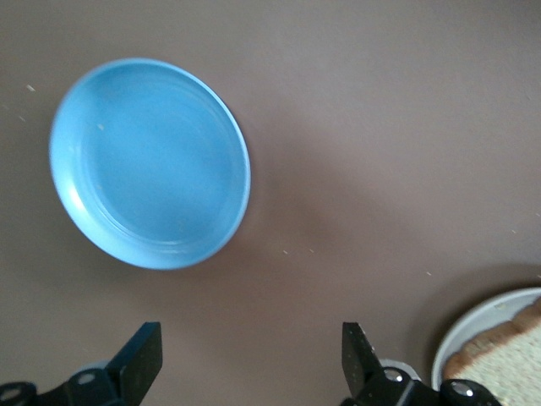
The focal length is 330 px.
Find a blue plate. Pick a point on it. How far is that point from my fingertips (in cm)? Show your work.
Where the fingertips would meet: pixel (252, 330), depth ≈ 16.4 cm
Blue plate: pixel (150, 164), depth ≈ 32.7 cm
Ahead = object depth - fingertip depth = 32.7 - 16.4 = 16.3 cm
Right of the fingertips ≈ -11.2 cm
Down from the fingertips ≈ -10.4 cm
Total distance = √(ahead² + right² + down²) = √(16.3² + (-11.2)² + (-10.4)²) = 22.3 cm
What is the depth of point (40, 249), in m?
0.376
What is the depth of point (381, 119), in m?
0.299
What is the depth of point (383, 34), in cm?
28.1
